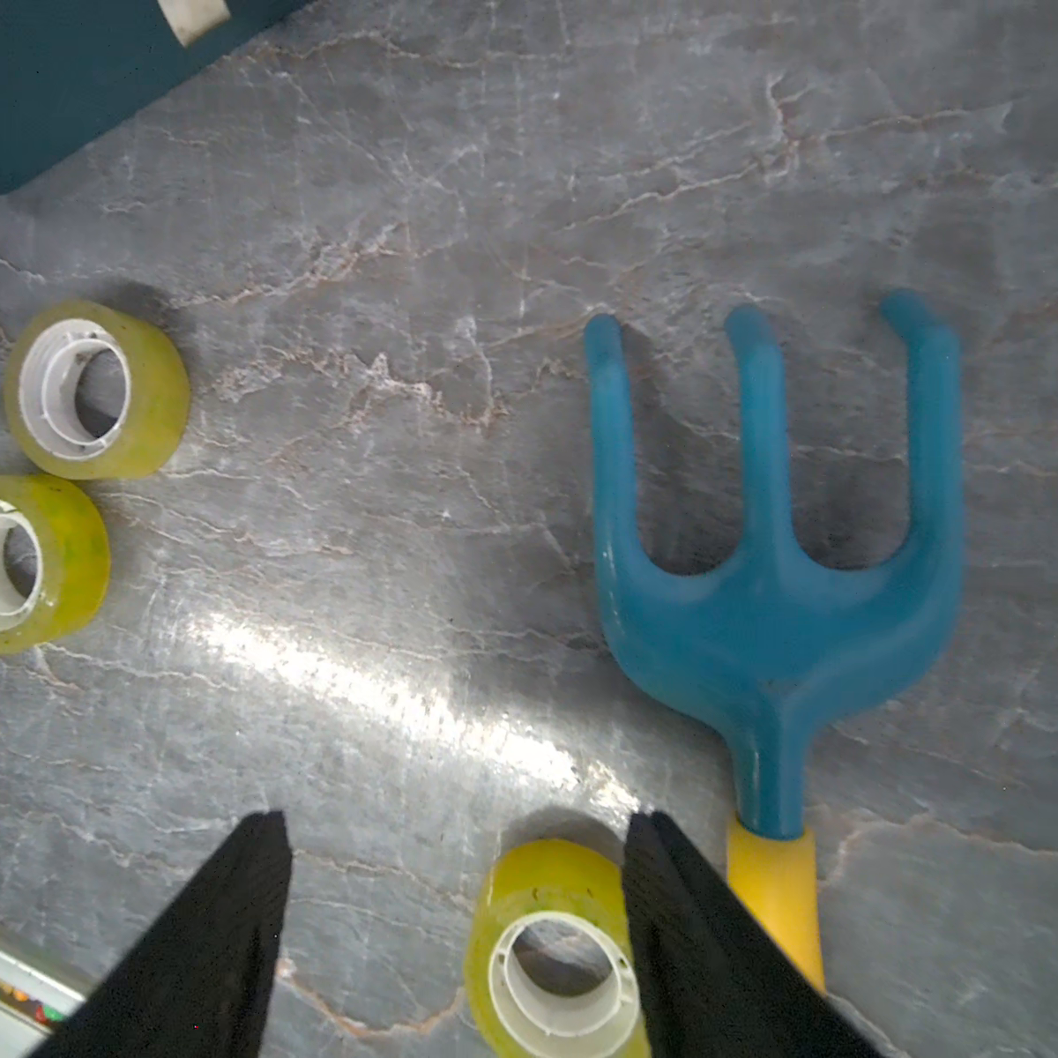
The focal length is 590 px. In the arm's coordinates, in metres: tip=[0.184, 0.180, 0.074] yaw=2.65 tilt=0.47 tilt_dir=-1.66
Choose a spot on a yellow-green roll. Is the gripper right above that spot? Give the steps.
Yellow-green roll: pixel (1, 619)
Spot straight below the gripper: (498, 709)
Gap right in the picture ≈ -0.141 m
Gap up in the picture ≈ 0.018 m
Picture right, in the arm's axes = (cos(yaw), sin(yaw)) = (cos(2.65), sin(2.65)) = (-0.882, 0.472)
Picture up, in the arm's axes = (-sin(yaw), cos(yaw)) = (-0.472, -0.882)
Move = gap right × picture right + gap up × picture up = -0.141 × (-0.882, 0.472) + 0.018 × (-0.472, -0.882) = (0.116, -0.082) m
Target = tip + move = (0.184, 0.180) + (0.116, -0.082) = (0.300, 0.098) m
Distance to move = √(0.116² + (-0.082)²) = 0.142 m
Lined up (within 0.02 m)? 0.142 ≥ 0.02, so no
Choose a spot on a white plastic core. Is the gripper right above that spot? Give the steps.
White plastic core: pixel (66, 346)
Spot straight below the gripper: (498, 709)
Gap right in the picture ≈ -0.120 m
Gap up in the picture ≈ 0.091 m
Picture right, in the arm's axes = (cos(yaw), sin(yaw)) = (cos(2.65), sin(2.65)) = (-0.882, 0.472)
Picture up, in the arm's axes = (-sin(yaw), cos(yaw)) = (-0.472, -0.882)
Move = gap right × picture right + gap up × picture up = -0.120 × (-0.882, 0.472) + 0.091 × (-0.472, -0.882) = (0.063, -0.137) m
Target = tip + move = (0.184, 0.180) + (0.063, -0.137) = (0.247, 0.043) m
Distance to move = √(0.063² + (-0.137)²) = 0.151 m
Lined up (within 0.02 m)? 0.151 ≥ 0.02, so no
